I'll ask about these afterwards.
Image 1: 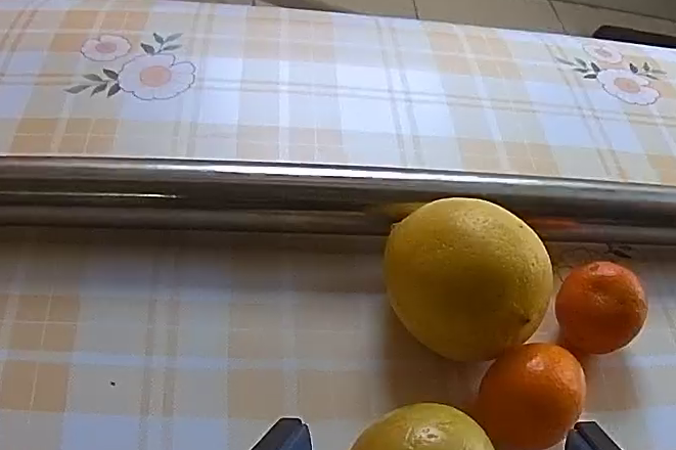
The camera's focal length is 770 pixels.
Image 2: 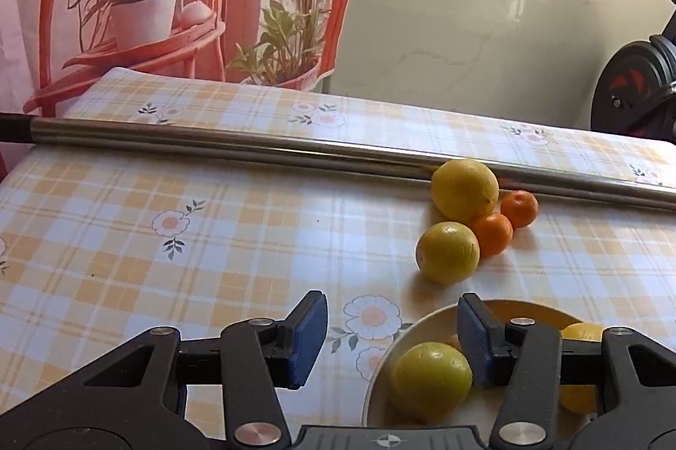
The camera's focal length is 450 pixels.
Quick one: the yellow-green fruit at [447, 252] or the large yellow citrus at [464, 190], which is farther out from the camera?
large yellow citrus
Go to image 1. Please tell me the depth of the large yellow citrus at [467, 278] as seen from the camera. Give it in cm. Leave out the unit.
25.2
